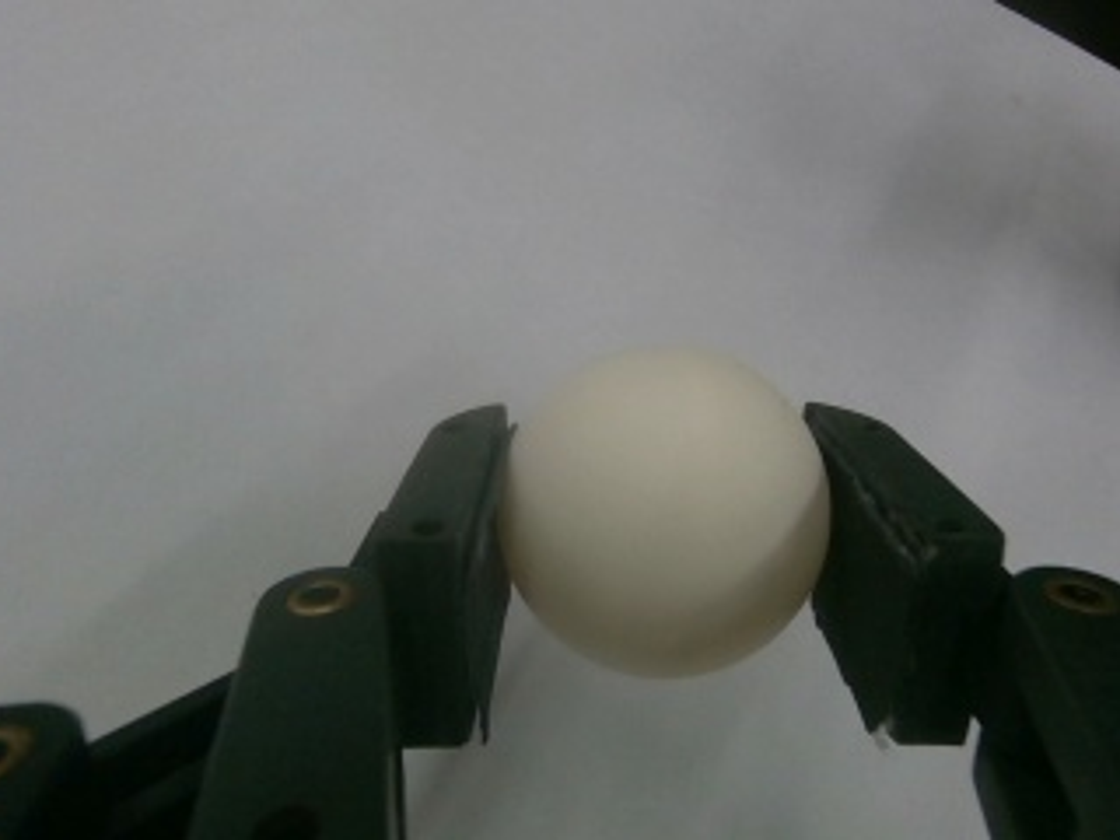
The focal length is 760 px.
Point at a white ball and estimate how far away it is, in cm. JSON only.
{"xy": [666, 481], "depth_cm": 7.1}
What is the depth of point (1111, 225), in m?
0.281
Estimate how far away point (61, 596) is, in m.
0.124
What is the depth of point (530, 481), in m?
0.078
